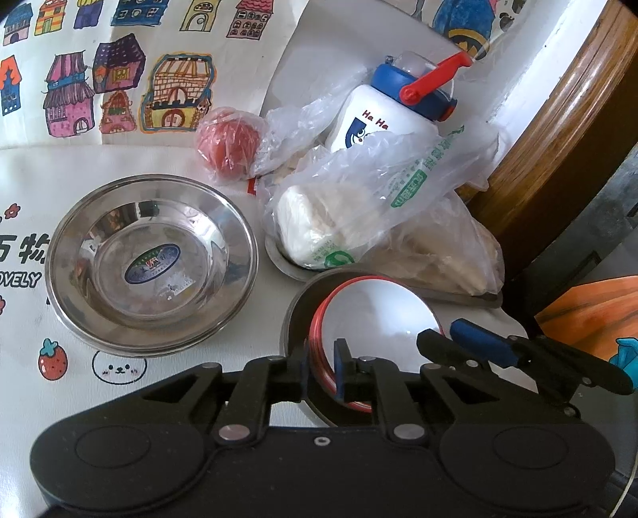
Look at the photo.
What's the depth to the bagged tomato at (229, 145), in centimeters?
26.1 centimeters

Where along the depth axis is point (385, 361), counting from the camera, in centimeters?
10.2 centimeters

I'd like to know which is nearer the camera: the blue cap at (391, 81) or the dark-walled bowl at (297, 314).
the dark-walled bowl

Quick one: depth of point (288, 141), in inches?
11.3 inches

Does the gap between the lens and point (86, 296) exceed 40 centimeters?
no

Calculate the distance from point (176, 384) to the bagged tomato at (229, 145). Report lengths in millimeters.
247 millimeters

